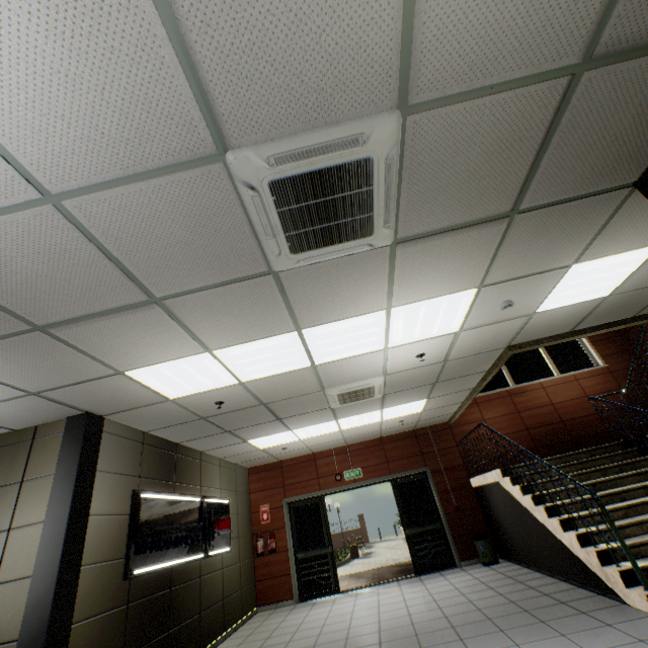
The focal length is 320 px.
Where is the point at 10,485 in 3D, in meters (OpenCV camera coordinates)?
(-3.78, 1.95, 3.91)

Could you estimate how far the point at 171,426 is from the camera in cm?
531

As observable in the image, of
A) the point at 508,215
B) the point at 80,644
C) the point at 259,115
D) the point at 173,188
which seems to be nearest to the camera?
the point at 259,115

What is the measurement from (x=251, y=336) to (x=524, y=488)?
5814 mm

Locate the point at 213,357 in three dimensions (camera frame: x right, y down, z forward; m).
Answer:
(-1.25, 0.38, 3.66)

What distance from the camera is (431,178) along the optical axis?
218 centimetres

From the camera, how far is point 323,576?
8250 mm

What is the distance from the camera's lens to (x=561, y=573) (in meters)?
5.36

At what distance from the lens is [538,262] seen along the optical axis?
329cm

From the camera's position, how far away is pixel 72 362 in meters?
3.21

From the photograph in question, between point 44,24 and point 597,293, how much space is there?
548cm

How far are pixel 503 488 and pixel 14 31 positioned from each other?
8.80 m

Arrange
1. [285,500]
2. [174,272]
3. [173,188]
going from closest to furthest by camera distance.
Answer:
[173,188] → [174,272] → [285,500]

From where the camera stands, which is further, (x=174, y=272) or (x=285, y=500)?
(x=285, y=500)

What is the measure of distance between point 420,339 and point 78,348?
3.81 meters

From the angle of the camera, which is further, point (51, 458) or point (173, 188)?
point (51, 458)

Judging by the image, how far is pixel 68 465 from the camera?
12.8 ft

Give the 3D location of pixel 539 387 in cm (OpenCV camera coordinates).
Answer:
(636, 187, 958)

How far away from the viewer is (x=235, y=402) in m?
4.94

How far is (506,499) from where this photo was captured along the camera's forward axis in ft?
22.4

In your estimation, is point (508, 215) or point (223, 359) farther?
point (223, 359)

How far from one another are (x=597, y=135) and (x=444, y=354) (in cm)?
329

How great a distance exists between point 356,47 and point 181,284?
1.93m
